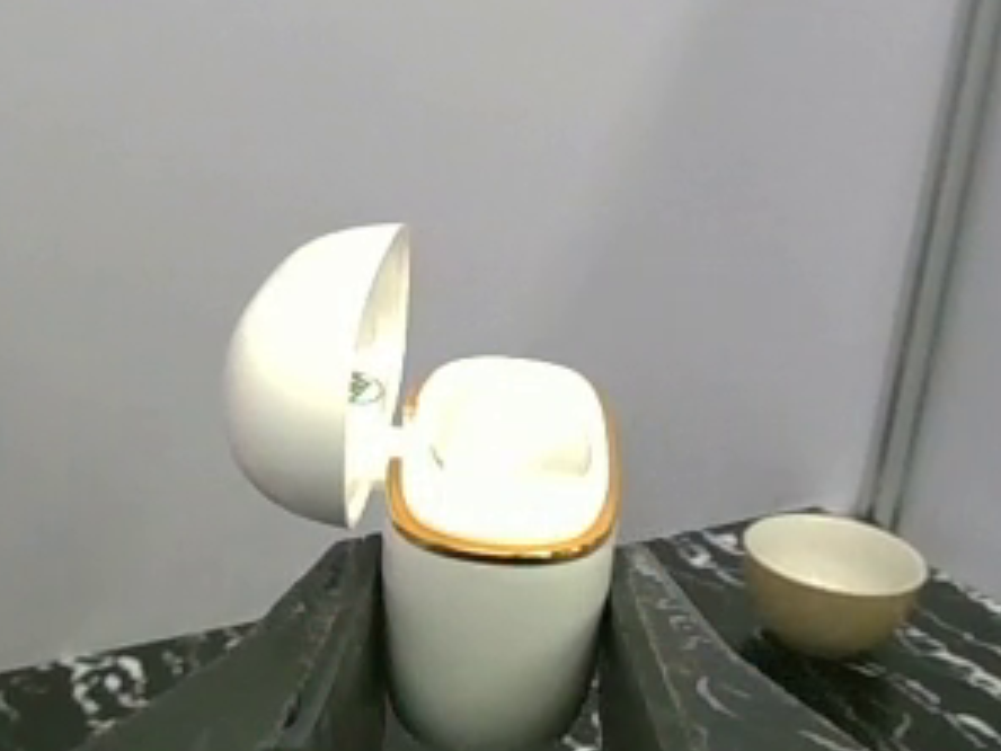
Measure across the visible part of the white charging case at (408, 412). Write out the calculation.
True size ≈ 5.2 cm
Edge pixels: (303, 246), (583, 689)
Size in pixels = √((583 − 303)² + (689 − 246)²) = 524 px
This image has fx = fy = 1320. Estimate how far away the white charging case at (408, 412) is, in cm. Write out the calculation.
Distance = focal length × true size ÷ size in pixels = 1320 × 5.2 ÷ 524 = 13.1 cm
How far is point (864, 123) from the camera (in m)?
0.956
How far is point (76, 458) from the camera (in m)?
0.719
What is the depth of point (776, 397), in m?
1.011
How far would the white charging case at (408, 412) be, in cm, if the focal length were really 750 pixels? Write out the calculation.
Distance = focal length × true size ÷ size in pixels = 750 × 5.2 ÷ 524 = 7.4 cm
